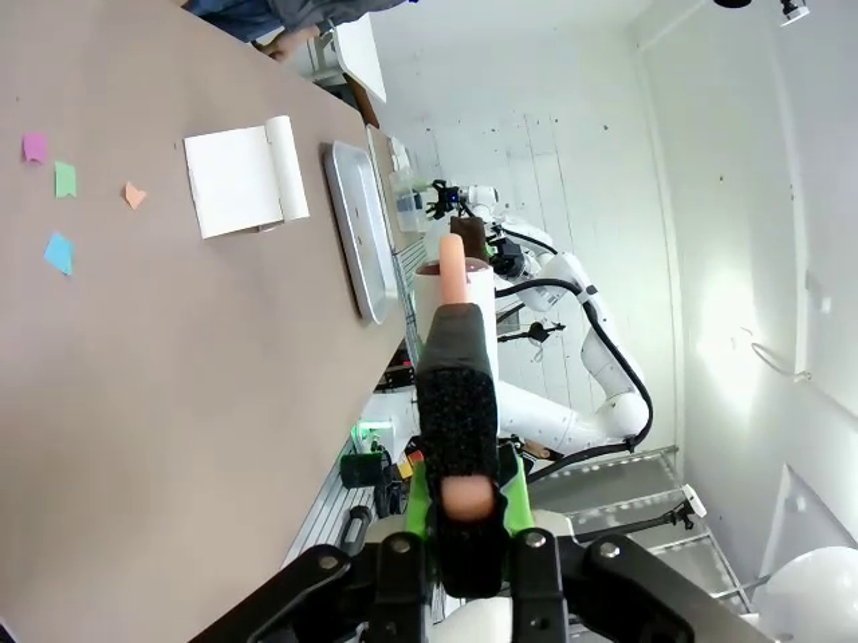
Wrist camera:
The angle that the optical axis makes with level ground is 9°.
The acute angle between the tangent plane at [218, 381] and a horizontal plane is 0°.
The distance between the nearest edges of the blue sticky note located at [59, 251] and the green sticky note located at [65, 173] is 2.6 cm.
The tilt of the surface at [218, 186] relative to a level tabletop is 48°.
